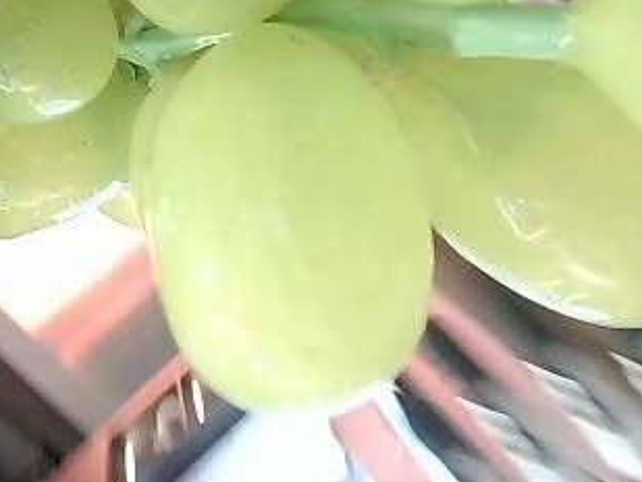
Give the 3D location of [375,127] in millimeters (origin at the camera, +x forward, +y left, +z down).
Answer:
(73, -6, -13)

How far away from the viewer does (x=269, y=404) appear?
7.6cm

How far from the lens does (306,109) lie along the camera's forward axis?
0.070 meters

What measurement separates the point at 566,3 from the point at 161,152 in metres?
0.046

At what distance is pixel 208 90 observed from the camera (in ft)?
0.242

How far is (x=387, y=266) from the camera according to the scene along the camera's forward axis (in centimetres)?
7.5

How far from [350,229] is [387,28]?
0.079ft

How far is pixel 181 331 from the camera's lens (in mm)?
77

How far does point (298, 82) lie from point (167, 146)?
18 mm

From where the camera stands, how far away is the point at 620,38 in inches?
2.31

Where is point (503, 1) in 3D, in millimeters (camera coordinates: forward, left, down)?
(66, -18, -24)

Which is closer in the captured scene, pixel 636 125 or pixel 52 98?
pixel 636 125

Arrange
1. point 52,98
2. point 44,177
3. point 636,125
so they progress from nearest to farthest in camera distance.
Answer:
point 636,125, point 52,98, point 44,177

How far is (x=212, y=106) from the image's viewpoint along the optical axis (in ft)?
0.238

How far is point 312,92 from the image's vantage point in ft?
0.231

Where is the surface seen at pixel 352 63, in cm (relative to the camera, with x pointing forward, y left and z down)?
(7.3, -0.3, -2.0)

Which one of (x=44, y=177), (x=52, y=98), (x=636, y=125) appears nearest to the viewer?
(x=636, y=125)

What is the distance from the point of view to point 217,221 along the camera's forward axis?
71mm

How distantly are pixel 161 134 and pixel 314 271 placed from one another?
0.085 ft

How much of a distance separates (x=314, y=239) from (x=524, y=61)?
2.9 centimetres

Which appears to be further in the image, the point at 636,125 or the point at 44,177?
the point at 44,177
